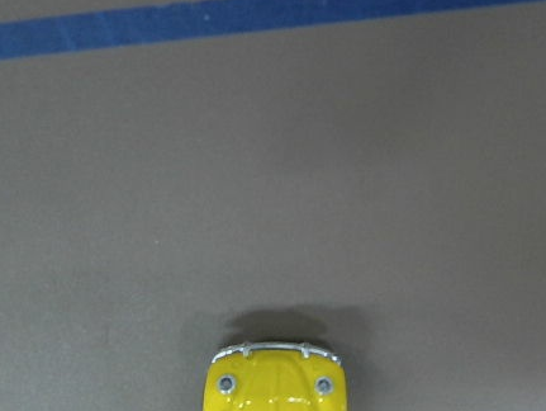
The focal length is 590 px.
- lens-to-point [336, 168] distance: 18.2 cm.
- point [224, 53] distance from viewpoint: 16.8 cm.
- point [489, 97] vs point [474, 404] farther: Point [474, 404].
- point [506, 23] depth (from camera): 16.2 cm.
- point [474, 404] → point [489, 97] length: 11.6 cm.
